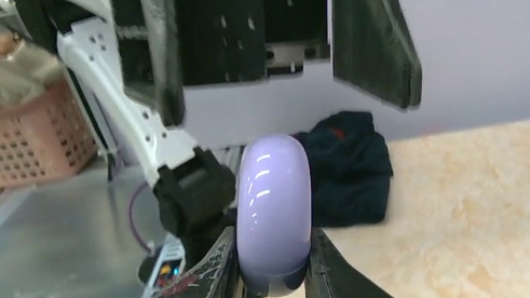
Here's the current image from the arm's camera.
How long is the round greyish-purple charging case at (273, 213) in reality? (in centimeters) I'd put the round greyish-purple charging case at (273, 213) at 4.5 centimeters.
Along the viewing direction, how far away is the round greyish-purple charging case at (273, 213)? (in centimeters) Estimated at 10.8 centimeters.
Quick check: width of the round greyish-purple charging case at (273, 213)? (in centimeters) My estimate is 1.9 centimeters.
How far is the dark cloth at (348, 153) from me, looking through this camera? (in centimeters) Its depth is about 61.3 centimeters.
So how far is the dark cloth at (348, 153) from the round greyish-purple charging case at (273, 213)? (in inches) Looks like 20.3 inches.
